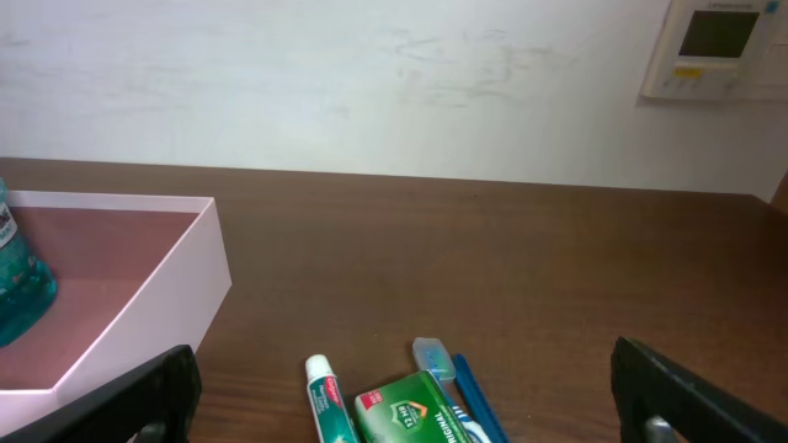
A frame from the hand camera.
Operator: Find the gripper displacement, left-right and up-down in the camera view, that aligns it with the green packet. Round it.
Robot: right: 0.01 m, then down: 0.13 m
Operator: Along the line the hand is pointing, how far ahead of the fingertips does the green packet lie? Round it.
Robot: 0.10 m
